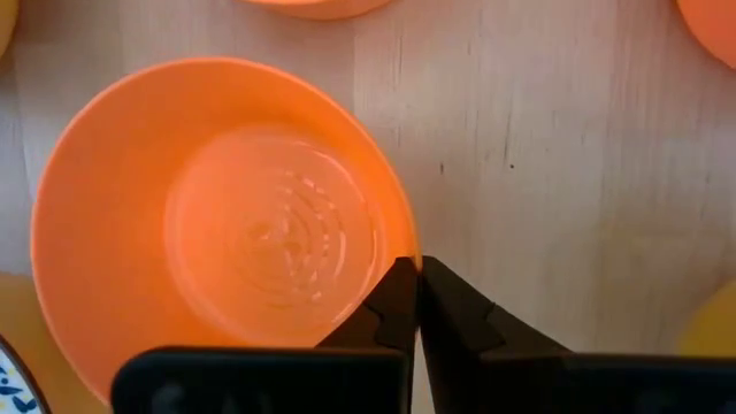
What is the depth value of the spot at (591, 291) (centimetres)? 15.1cm
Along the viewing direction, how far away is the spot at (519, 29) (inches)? 5.5in
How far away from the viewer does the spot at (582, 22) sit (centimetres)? 13.6cm
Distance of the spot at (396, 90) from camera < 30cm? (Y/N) Y
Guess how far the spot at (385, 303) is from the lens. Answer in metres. 0.075m
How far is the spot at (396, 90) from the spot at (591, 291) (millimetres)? 113mm
